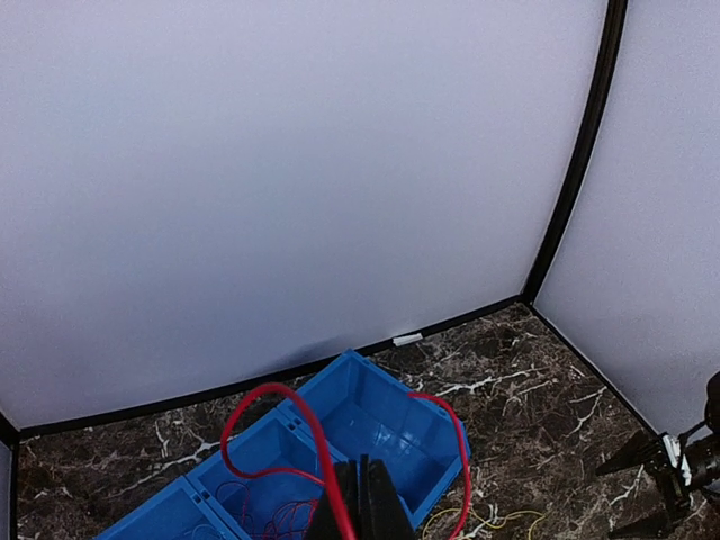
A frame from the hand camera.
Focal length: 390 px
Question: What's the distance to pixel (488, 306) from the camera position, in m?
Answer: 0.865 metres.

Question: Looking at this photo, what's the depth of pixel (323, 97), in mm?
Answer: Roughly 433 millimetres.

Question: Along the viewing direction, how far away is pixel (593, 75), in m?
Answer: The depth is 0.598 metres.

